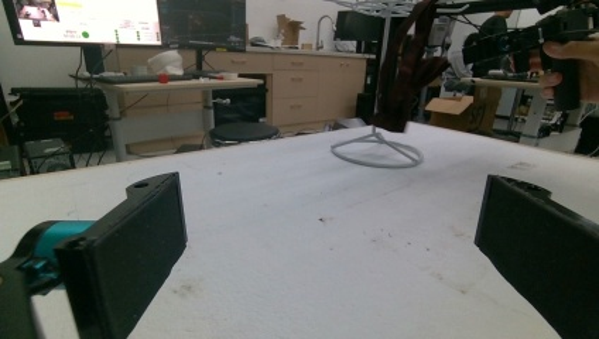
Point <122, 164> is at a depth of 424 mm.
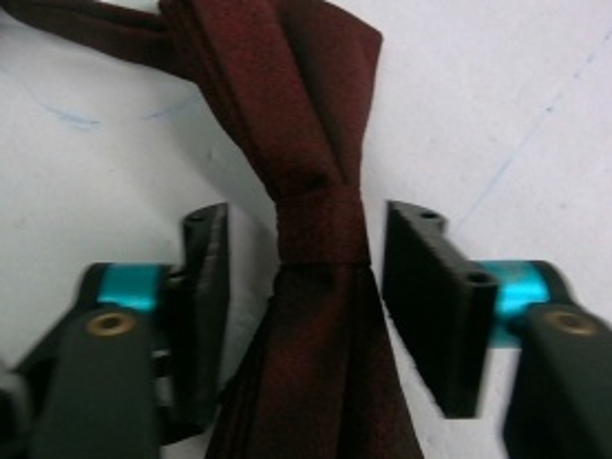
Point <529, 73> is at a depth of 144 mm.
